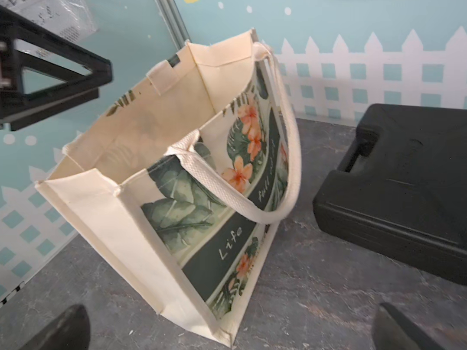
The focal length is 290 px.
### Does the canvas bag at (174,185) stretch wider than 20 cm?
yes

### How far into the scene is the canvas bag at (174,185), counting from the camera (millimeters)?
Looks like 265 mm.

